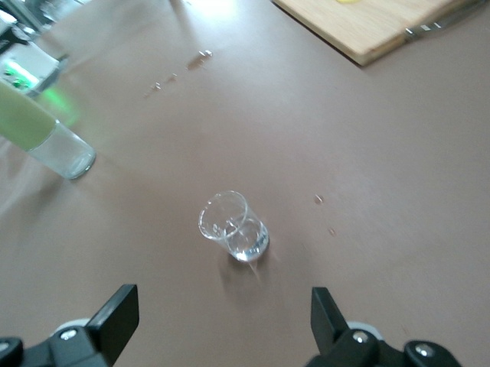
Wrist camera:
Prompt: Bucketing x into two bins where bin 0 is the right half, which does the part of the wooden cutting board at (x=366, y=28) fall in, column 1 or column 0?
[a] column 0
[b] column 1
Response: [a]

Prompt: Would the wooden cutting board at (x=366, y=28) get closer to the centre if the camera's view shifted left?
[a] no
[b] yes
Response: [a]

